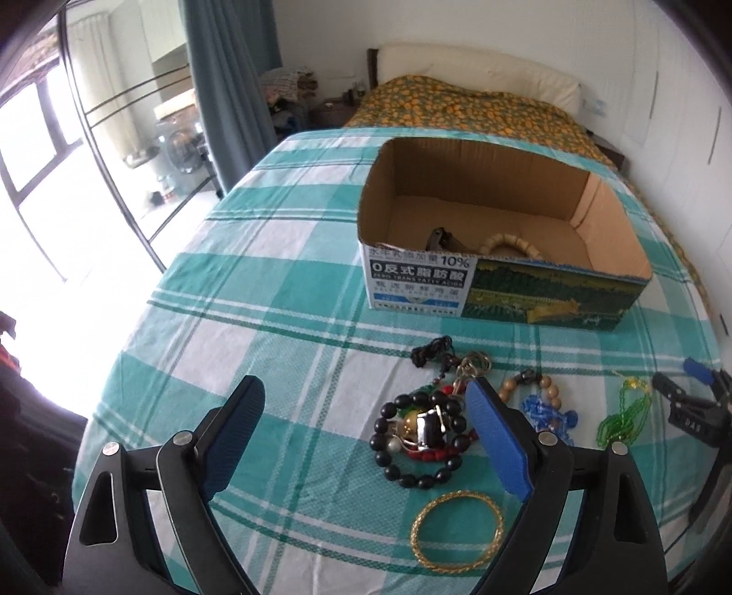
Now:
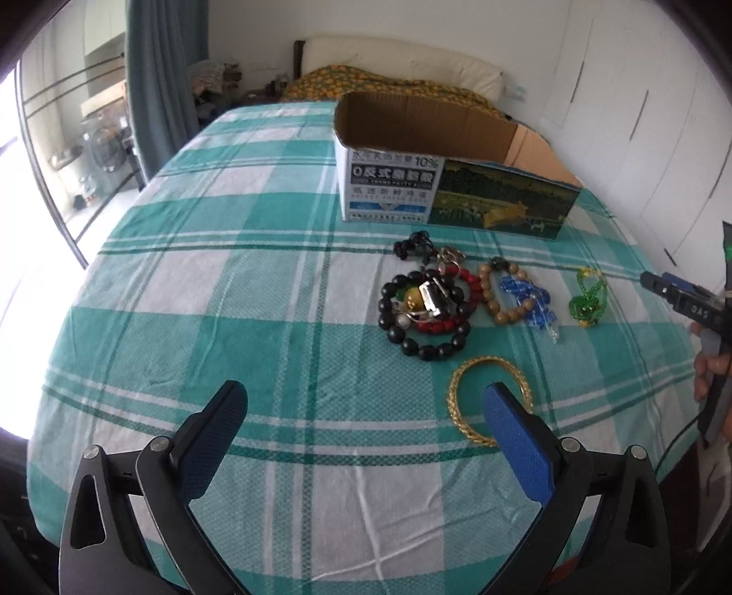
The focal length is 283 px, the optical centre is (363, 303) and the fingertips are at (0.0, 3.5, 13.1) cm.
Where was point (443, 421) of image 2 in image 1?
[403, 541]
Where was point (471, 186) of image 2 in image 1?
[512, 284]
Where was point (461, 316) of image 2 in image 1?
[455, 449]
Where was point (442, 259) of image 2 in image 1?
[461, 372]
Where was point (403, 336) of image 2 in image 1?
[389, 461]
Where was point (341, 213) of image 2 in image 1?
[368, 300]
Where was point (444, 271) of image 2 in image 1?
[457, 390]
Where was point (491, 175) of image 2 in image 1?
[536, 274]
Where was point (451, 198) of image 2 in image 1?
[487, 295]
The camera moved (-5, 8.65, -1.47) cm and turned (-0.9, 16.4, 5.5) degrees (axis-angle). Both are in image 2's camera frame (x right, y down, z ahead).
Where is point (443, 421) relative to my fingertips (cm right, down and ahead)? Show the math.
Same point in image 1: (403, 541)
Lens distortion: too large to triangulate
Depth ≈ 16.5 cm
Right of the camera ≈ 5.1 cm
Down from the camera ≈ 7.6 cm
Offset = (right, down, depth) - fingertips = (5.1, 7.6, 16.5) - (0.0, 3.5, 13.1) = (5.1, 4.1, 3.4) cm
Between the fingers? no
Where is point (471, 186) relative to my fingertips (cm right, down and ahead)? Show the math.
Same point in image 1: (512, 284)
Lens distortion: too large to triangulate
Depth ≈ 24.3 cm
Right of the camera ≈ 10.5 cm
Down from the camera ≈ -11.3 cm
Offset = (right, down, depth) - fingertips = (10.5, -11.3, 24.3) - (0.0, 3.5, 13.1) = (10.5, -14.8, 11.2) cm
Between the fingers? no
